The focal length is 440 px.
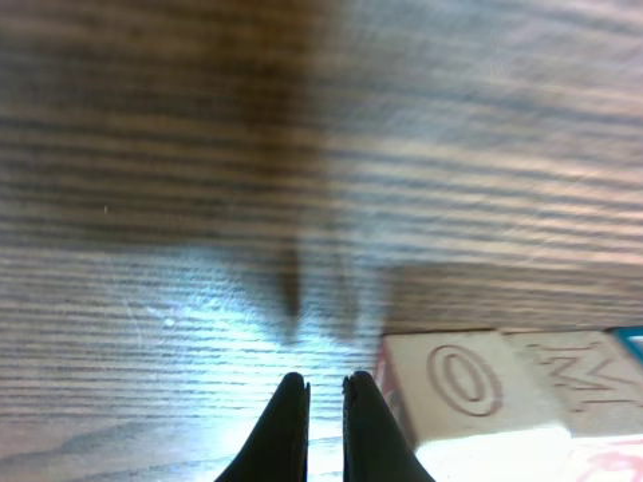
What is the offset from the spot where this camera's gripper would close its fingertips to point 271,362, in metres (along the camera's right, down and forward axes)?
(-0.011, -0.005, 0.011)

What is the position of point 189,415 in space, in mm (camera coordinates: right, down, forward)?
(-34, 46, 113)

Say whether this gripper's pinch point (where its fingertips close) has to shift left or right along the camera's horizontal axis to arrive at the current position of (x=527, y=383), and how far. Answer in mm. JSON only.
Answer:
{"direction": "right", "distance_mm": 45}

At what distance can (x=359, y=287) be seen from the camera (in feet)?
0.316

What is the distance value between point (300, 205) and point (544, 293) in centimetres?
6.3

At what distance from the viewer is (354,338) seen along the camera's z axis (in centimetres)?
10.4

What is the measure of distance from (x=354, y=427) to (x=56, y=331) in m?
0.068

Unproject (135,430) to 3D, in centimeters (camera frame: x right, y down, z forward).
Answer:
(-4.9, 5.0, 11.4)

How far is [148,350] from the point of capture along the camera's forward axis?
3.93 inches

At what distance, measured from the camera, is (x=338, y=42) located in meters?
0.070

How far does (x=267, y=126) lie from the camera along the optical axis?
2.99 inches

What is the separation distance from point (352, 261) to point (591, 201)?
52mm

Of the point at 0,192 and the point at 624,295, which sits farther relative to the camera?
the point at 624,295

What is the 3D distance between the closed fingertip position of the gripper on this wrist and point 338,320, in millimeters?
17

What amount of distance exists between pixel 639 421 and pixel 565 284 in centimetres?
3.1

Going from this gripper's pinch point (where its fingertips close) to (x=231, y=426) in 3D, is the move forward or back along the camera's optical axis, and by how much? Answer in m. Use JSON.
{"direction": "forward", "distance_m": 0.022}

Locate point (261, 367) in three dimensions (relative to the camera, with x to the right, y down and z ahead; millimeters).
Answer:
(-15, 31, 106)

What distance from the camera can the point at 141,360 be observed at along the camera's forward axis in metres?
0.101

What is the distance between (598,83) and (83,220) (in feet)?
0.321

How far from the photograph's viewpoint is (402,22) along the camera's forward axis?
0.228 ft

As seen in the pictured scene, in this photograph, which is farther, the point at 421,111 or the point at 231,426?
the point at 231,426

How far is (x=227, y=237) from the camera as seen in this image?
0.284ft

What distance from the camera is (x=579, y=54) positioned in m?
0.075

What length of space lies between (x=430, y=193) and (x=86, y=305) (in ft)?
0.247

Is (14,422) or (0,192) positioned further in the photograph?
(14,422)
